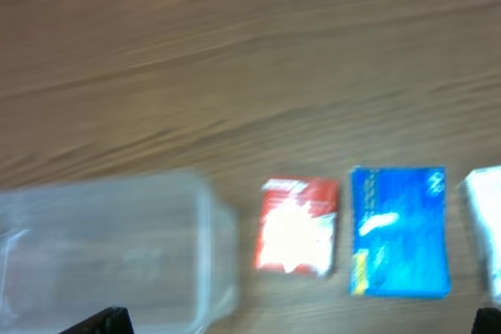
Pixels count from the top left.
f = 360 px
Query: Treating the picture as a map oriented with north at the top, which is further south: the red packet at column 297, row 214 or the blue packet at column 401, row 268?
[A] the red packet
[B] the blue packet
Result: B
Query: If this picture were rotated 90 degrees clockwise, which of the blue packet at column 401, row 268 or the red packet at column 297, row 214 would be further left?
[A] the blue packet
[B] the red packet
Result: A
Query: Which side edge of the image does the blue packet at column 401, row 268 manage to be nearer to than the red packet at column 297, row 214, right or left?
[A] right
[B] left
Result: A
Query: Looking through the wrist camera, on which side of the gripper would you not find the blue packet at column 401, row 268: left or right?
[A] right
[B] left
Result: B
